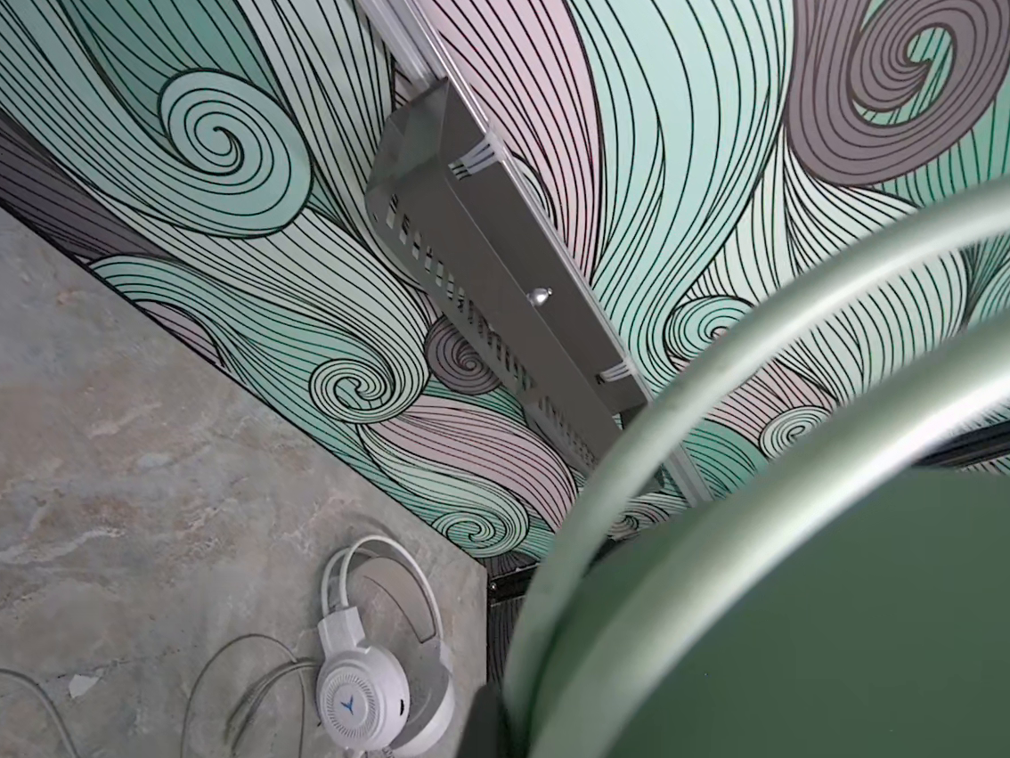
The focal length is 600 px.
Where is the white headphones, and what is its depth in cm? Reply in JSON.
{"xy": [369, 712], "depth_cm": 58.7}
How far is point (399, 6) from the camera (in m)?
0.419
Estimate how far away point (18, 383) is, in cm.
48.4
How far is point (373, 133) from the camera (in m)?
0.520
